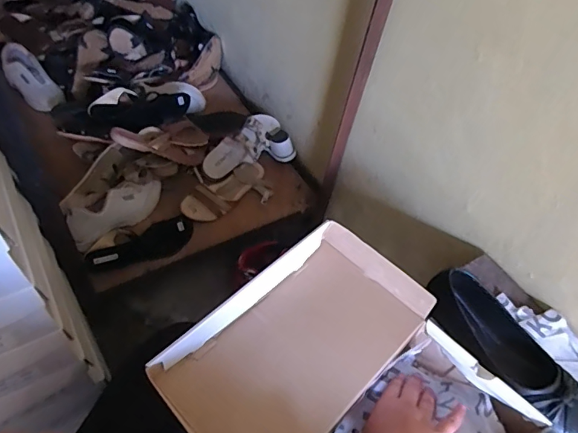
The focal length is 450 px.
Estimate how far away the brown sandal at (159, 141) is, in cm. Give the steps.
Opposite edges: (113, 128), (204, 156)
Real size ≈ 21.7 cm
Apparent size = √((204 − 113)² + (156 − 128)²) = 95 px
Distance from the camera = focal length × real size ÷ apparent size = 450 × 21.7 ÷ 95 = 102.8 cm
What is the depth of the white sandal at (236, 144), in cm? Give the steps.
Opposite edges: (207, 177), (275, 118)
Real size ≈ 22.0 cm
Apparent size = √((275 − 207)² + (177 − 118)²) = 90 px
Distance from the camera = focal length × real size ÷ apparent size = 450 × 22.0 ÷ 90 = 110.0 cm
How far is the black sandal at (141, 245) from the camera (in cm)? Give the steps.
Opposite edges: (87, 267), (193, 228)
Real size ≈ 24.1 cm
Apparent size = √((193 − 87)² + (267 − 228)²) = 113 px
Distance from the camera = focal length × real size ÷ apparent size = 450 × 24.1 ÷ 113 = 96.0 cm
